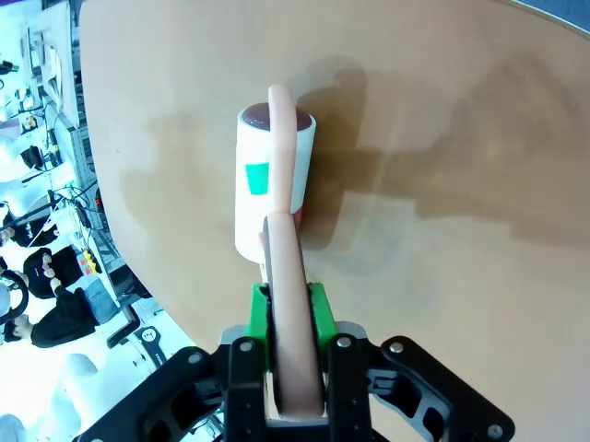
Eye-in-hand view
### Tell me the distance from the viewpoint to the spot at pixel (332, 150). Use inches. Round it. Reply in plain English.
The spot at pixel (332, 150) sits about 8 inches away.

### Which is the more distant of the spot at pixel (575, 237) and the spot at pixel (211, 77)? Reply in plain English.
The spot at pixel (211, 77) is deeper.

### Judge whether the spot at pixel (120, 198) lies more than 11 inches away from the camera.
Yes

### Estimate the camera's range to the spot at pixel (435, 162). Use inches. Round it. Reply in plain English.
Approximately 6 inches.

